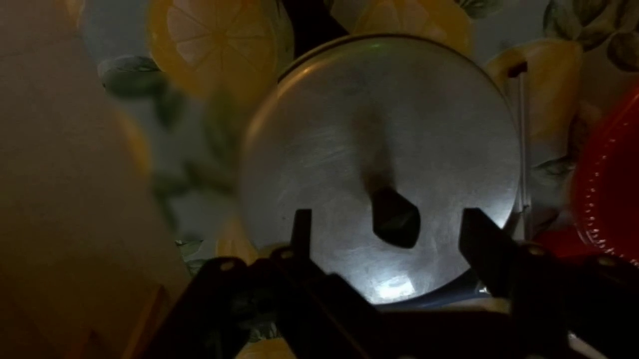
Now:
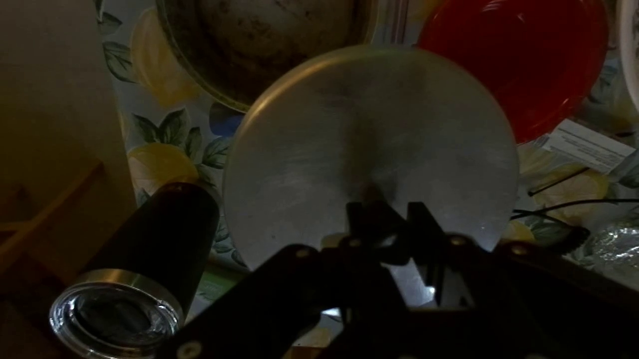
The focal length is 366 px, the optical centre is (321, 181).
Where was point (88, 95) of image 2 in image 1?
[135, 227]
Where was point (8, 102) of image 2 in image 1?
[63, 254]
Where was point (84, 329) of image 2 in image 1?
out of view
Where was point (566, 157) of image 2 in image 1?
out of view
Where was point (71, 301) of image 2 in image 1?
out of view
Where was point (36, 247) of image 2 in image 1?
out of view
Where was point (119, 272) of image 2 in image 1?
out of view
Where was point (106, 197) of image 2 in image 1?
hidden
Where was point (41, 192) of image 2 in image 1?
[111, 330]
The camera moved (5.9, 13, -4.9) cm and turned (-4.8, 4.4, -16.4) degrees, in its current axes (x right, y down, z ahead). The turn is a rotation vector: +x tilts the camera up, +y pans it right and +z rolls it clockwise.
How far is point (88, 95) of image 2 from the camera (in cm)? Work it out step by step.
In image 1: (135, 227)
Lens distortion: small
With the camera's turn undone = (135, 227) rotated by (4.8, -4.4, 16.4) degrees = (97, 137)
Shift in y = 137 - 95 = 42 px
Pixels from centre = 137 - 181 = -44 px
Depth = (focal length * move down - pixels from centre * move ahead) / shift = (366 * 13 - (-44) * (-4.9)) / 42 = (4758 - 215.6) / 42 = 4542.4 / 42 = 108.2 cm
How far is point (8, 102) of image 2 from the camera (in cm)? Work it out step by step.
In image 1: (63, 254)
Lens distortion: small
With the camera's turn undone = (63, 254) rotated by (4.8, -4.4, 16.4) degrees = (14, 143)
Shift in y = 143 - 102 = 41 px
Pixels from centre = 143 - 181 = -38 px
Depth = (focal length * move down - pixels from centre * move ahead) / shift = (366 * 13 - (-38) * (-4.9)) / 41 = (4758 - 186.2) / 41 = 4571.8 / 41 = 111.5 cm
